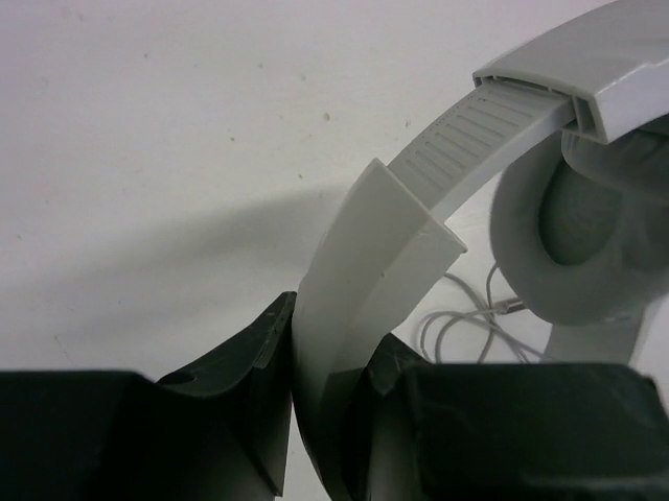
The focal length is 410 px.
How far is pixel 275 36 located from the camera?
410 millimetres

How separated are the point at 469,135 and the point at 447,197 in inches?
0.84

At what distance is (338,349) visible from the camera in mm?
102

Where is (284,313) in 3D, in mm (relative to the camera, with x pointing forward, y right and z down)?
(122, -16, 17)

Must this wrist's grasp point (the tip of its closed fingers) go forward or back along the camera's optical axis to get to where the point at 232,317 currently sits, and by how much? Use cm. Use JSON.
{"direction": "forward", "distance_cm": 23.7}

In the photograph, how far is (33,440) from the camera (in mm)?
31

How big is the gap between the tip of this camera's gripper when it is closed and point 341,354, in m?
0.05

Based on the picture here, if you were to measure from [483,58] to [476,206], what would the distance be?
0.568 feet

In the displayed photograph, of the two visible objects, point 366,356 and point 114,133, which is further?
point 114,133

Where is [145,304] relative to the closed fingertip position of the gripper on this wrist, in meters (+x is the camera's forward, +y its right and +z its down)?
(0.220, -0.168, 0.027)

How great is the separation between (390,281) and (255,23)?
1.325ft

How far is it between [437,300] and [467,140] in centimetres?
35.4

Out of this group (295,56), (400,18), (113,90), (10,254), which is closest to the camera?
(10,254)

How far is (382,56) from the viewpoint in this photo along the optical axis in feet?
1.43

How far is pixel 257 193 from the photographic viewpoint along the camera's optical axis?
0.40 meters

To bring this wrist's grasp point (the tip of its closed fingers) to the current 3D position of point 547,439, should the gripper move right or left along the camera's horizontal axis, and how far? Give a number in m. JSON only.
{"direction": "right", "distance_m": 0.021}

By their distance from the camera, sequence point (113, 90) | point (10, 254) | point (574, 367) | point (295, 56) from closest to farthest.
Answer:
point (574, 367) → point (10, 254) → point (113, 90) → point (295, 56)

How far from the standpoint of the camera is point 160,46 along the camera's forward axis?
38.3cm

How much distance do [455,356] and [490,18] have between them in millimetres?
391

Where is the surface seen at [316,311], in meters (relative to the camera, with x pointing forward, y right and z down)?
(0.110, -0.006, 0.015)

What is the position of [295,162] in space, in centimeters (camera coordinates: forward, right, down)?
(40.8, -4.2, -9.4)

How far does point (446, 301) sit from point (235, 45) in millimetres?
339

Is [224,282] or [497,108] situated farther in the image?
[224,282]

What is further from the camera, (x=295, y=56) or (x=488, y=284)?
(x=488, y=284)

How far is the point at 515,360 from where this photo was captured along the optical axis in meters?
0.46

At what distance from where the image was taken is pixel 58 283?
35.3cm

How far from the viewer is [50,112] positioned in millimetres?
358
